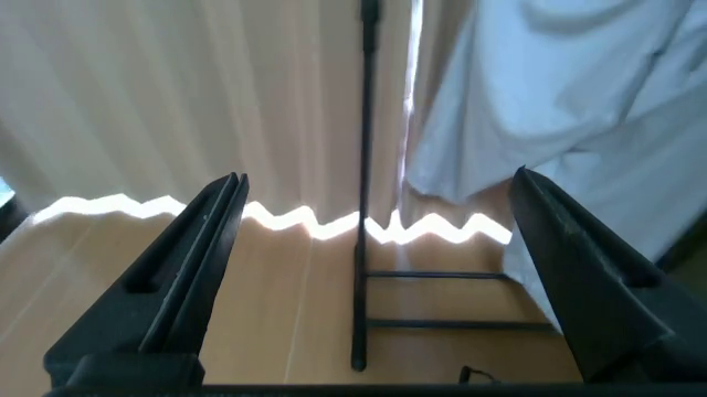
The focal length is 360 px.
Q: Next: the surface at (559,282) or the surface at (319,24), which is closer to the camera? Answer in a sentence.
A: The surface at (559,282) sits closer.
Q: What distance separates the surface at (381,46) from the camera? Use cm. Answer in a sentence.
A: It's 83.1 centimeters away.
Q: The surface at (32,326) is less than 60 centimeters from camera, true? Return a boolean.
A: false
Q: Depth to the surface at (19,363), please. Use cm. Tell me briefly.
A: 101.1 centimeters or so.
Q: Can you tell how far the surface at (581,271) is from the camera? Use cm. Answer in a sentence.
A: That's 11.4 centimeters.
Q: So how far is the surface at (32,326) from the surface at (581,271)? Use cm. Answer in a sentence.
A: I'd say 145.6 centimeters.
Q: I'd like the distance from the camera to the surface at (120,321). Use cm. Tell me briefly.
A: Estimated at 9.3 centimeters.
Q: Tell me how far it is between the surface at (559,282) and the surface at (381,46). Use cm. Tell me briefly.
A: Roughly 79.9 centimeters.
